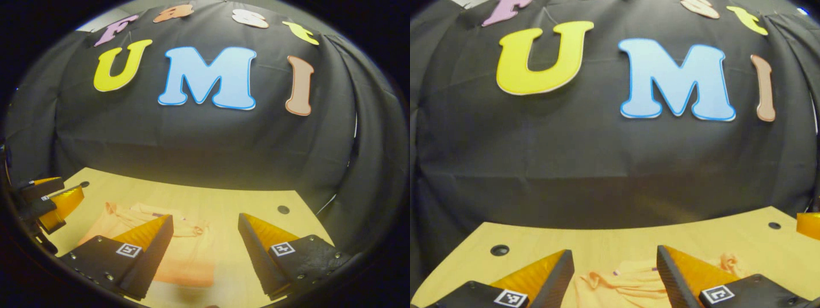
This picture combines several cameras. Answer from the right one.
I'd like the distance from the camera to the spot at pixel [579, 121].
51.0 centimetres
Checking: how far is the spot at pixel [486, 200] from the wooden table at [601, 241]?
43.6 centimetres
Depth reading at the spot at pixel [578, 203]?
52.4 centimetres
